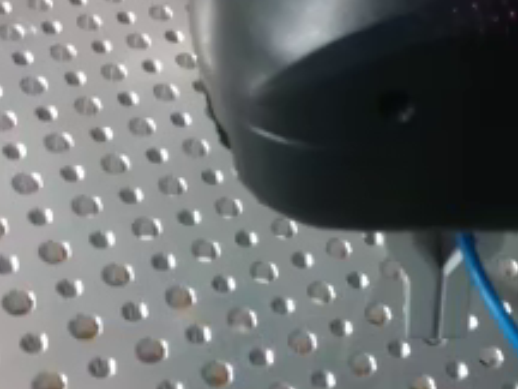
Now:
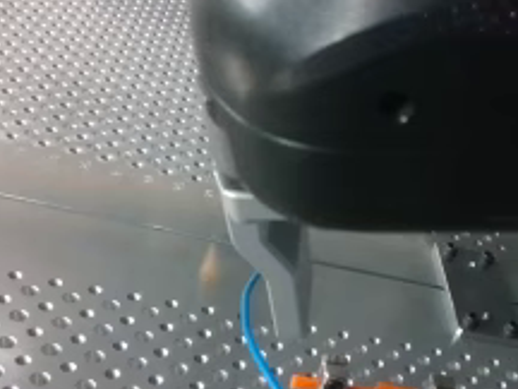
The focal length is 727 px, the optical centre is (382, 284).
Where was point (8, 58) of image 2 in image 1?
out of view
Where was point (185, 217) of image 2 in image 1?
out of view
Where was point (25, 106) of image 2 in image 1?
out of view
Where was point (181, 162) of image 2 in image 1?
out of view
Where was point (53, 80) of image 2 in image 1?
out of view
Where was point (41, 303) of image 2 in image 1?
out of view
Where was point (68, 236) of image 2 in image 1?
out of view
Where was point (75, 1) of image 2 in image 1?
out of view
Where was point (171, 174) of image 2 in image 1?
out of view
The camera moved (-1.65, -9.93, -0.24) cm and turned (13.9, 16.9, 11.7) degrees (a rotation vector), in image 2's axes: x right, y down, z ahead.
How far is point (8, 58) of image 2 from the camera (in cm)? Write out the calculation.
In image 1: out of view, so can't triangulate
Estimated depth ≈ 56.4 cm
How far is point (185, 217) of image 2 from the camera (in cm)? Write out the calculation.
In image 1: out of view, so can't triangulate
Estimated depth ≈ 47.7 cm
